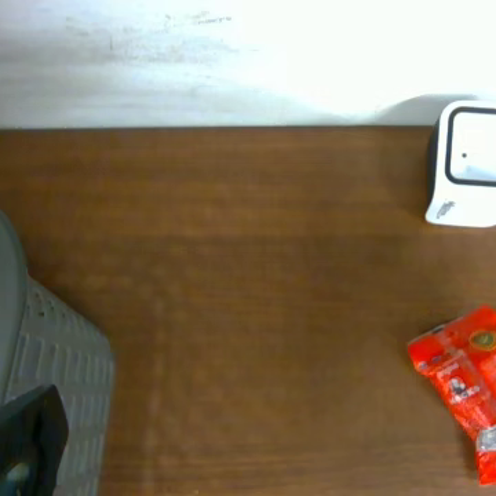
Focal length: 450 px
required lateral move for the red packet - Right
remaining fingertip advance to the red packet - 292 mm
